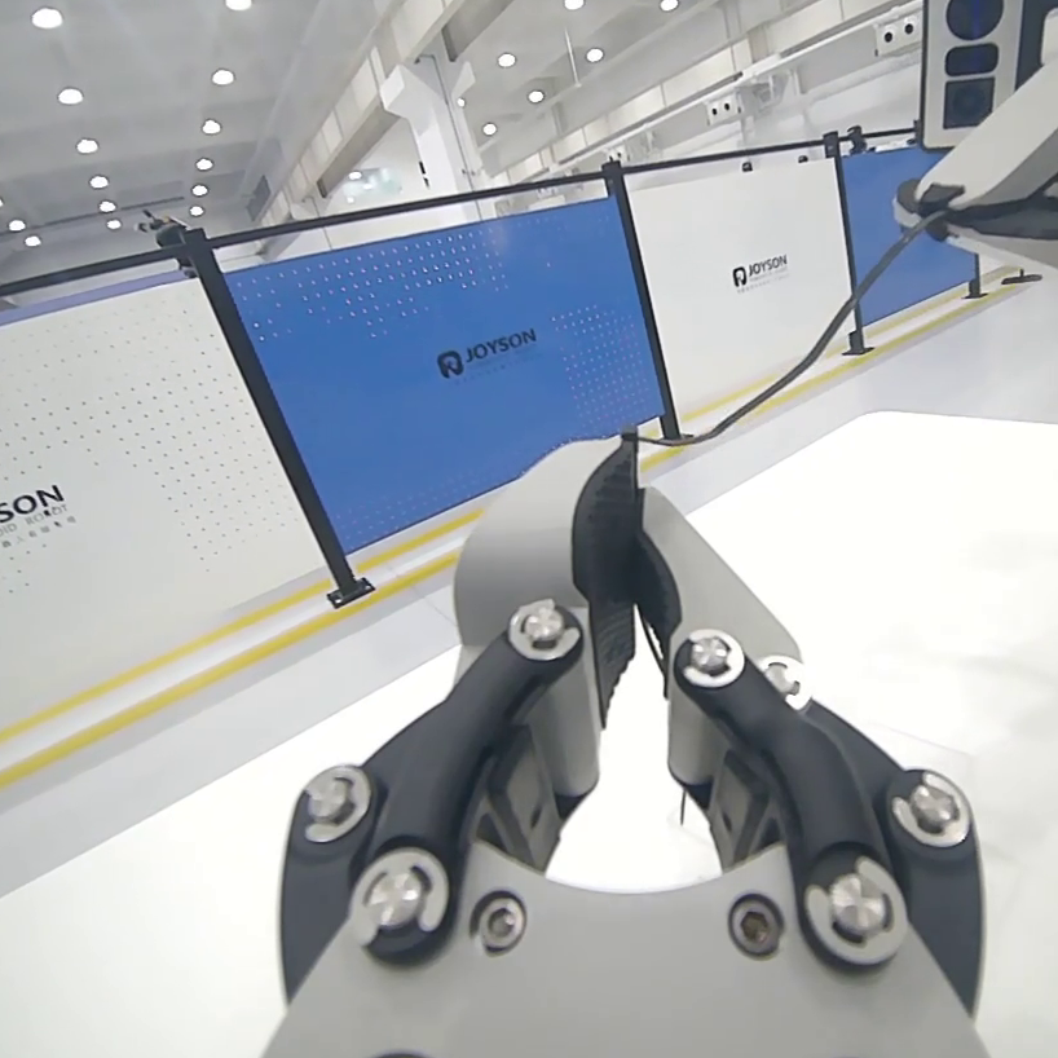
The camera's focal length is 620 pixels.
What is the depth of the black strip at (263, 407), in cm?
183.2
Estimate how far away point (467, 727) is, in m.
0.079
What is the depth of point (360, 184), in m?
5.862
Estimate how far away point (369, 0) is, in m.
4.430
